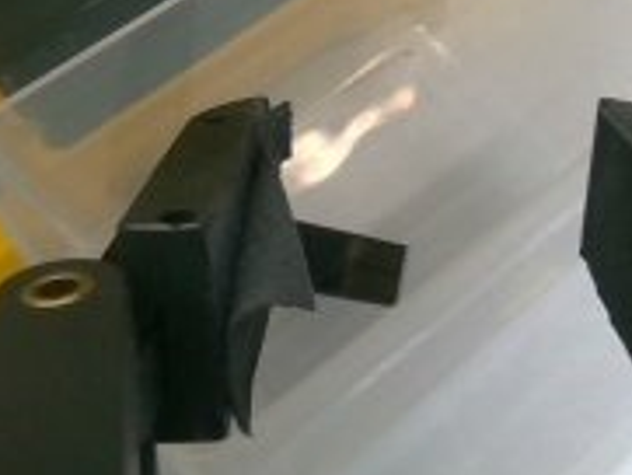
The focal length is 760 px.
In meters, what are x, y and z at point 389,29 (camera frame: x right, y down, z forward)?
(0.024, -0.068, 0.243)

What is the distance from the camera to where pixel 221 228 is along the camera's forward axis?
9.1 centimetres

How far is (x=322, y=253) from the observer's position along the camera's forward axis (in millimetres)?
192

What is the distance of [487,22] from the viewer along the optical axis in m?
0.243

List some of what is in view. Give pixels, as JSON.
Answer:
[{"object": "clear drawer", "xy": [424, 158]}]

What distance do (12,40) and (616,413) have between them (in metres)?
0.202

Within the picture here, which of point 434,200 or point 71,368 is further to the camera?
point 434,200

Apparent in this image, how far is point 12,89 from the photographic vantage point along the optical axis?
0.226 meters

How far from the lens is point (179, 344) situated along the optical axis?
0.089 metres

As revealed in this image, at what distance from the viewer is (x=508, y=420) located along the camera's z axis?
20.3cm

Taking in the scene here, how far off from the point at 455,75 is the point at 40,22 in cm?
12.7

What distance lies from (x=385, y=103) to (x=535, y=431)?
10.8 cm

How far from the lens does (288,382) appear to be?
0.210 metres

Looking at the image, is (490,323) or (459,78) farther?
(459,78)

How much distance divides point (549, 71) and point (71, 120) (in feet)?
0.508

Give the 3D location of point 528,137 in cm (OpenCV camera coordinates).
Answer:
(6.7, -3.1, 23.0)

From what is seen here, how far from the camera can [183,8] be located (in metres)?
0.138

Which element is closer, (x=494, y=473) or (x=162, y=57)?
(x=162, y=57)
